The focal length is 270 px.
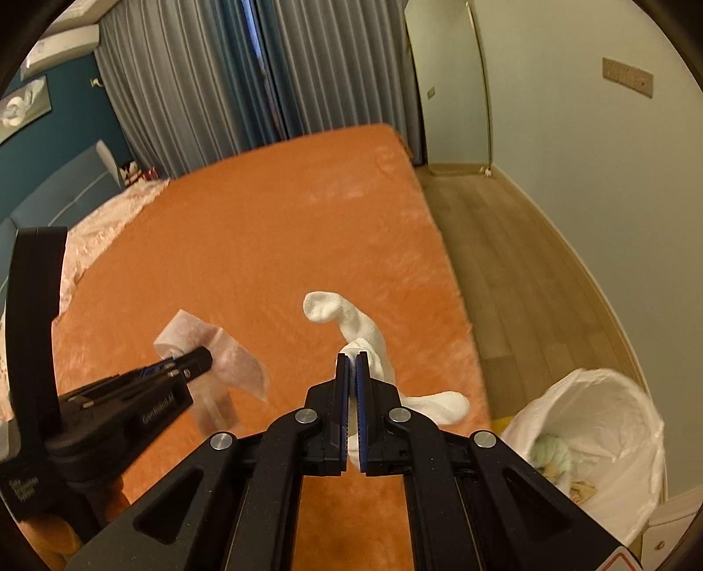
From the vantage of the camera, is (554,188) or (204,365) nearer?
(204,365)

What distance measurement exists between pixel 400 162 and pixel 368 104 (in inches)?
43.74

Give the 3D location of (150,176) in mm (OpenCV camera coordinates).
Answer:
(-1665, -975, 1623)

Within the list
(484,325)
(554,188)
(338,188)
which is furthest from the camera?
(554,188)

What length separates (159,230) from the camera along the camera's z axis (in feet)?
2.726

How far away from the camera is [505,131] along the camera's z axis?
1.285 metres

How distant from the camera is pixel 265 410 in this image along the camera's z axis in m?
0.313

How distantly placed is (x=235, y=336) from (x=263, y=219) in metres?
0.358

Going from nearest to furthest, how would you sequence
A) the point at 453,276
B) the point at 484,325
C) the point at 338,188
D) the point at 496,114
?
the point at 453,276
the point at 338,188
the point at 484,325
the point at 496,114

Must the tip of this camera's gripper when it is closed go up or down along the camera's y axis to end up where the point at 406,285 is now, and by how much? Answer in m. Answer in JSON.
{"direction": "up", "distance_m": 0.052}

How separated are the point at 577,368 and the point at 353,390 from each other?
0.977 meters

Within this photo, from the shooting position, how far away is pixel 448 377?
0.995ft

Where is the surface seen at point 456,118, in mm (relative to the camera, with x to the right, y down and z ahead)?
(715, -1220, 1492)

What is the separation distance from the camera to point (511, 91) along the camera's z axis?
103.4cm

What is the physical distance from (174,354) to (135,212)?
61.89 inches

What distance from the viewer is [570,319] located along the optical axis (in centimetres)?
79.7

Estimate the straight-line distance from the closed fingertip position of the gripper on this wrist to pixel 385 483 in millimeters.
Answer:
189

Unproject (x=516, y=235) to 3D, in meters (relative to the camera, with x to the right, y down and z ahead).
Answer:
(0.818, -0.298, 1.162)

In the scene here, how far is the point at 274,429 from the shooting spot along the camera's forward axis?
0.072 m

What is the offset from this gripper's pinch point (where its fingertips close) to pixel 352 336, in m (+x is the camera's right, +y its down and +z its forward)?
(-0.001, -0.016, 0.006)

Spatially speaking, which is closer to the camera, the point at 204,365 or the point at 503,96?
the point at 204,365

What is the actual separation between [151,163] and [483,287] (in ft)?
8.454

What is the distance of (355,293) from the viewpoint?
42.0 centimetres

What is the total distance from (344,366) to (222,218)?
77.0 cm

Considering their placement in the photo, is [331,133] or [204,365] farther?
[331,133]

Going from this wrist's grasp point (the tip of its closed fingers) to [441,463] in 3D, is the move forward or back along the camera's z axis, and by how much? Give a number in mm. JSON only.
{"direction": "back", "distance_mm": 71}

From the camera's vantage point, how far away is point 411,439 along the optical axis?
6.9 cm
